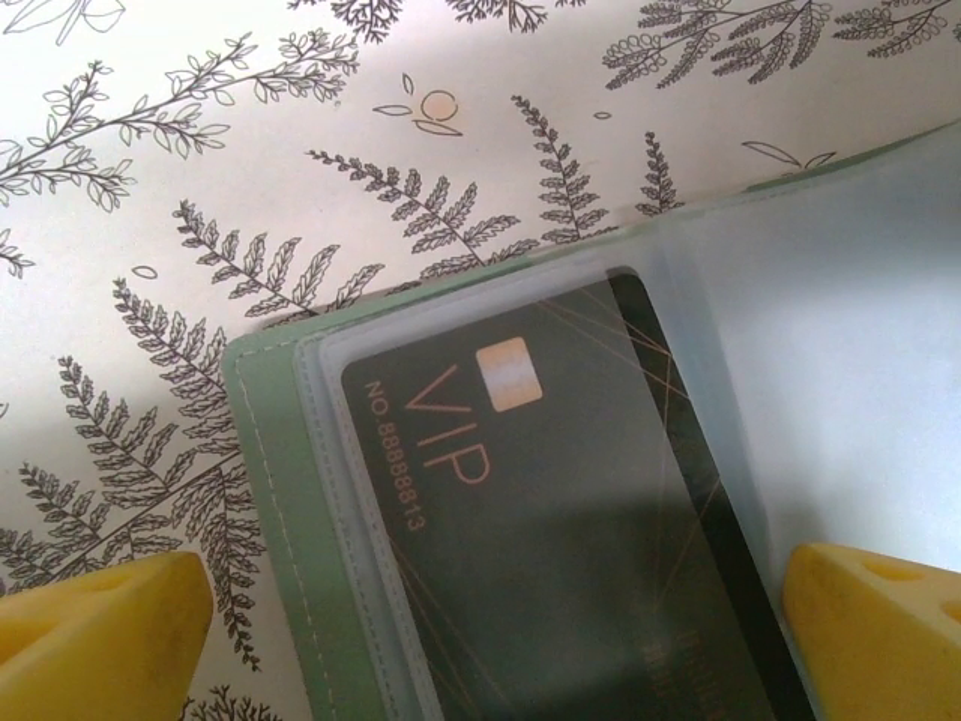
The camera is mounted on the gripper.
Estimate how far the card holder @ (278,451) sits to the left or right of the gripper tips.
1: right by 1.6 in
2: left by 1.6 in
2
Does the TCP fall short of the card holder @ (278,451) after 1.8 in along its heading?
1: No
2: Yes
1
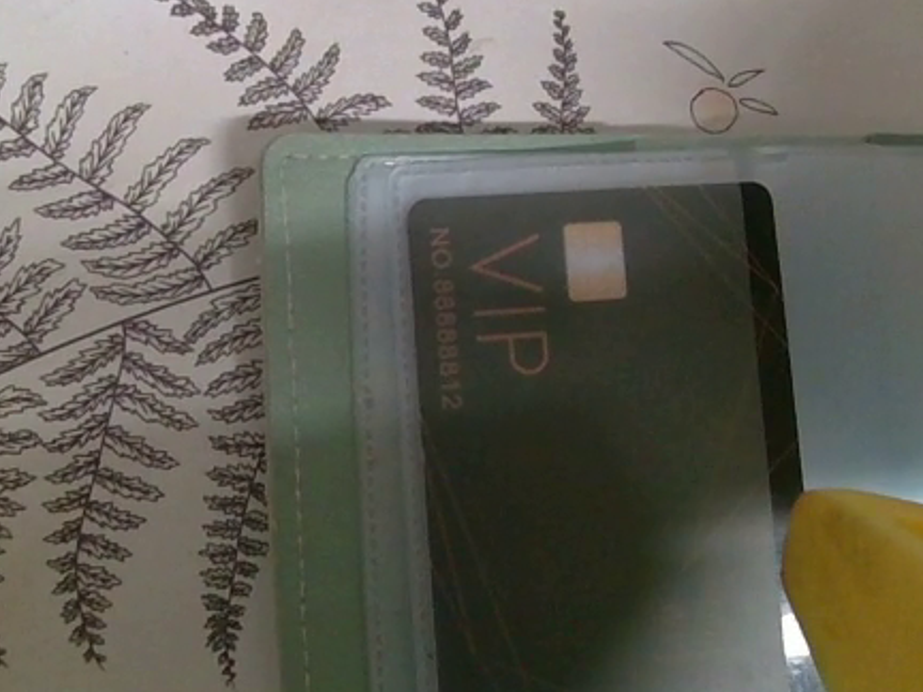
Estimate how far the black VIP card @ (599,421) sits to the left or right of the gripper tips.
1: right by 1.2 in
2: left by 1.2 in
1
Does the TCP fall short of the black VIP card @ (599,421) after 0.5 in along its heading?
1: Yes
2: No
1
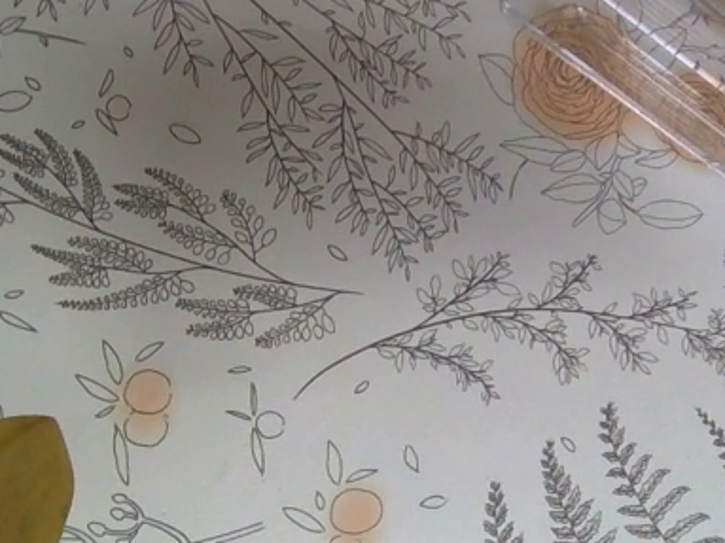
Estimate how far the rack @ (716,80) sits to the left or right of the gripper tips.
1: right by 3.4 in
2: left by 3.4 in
1
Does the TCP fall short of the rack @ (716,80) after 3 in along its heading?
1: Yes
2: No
1
